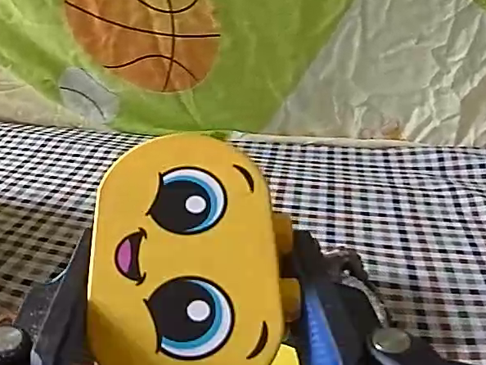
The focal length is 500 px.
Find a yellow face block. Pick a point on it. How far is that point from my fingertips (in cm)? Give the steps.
Where the fingertips would meet: at (197, 252), depth ≈ 12.9 cm
Yellow face block: at (185, 301), depth ≈ 9.0 cm
Ahead = object depth - fingertip depth = 9.0 - 12.9 = -3.9 cm
Right of the fingertips ≈ -0.3 cm
Down from the fingertips ≈ -0.1 cm
Distance = √(ahead² + right² + down²) = √((-3.9)² + (-0.3)² + (-0.1)²) = 3.9 cm
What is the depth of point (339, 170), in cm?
45.0
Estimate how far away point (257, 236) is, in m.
0.099
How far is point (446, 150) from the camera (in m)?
0.459
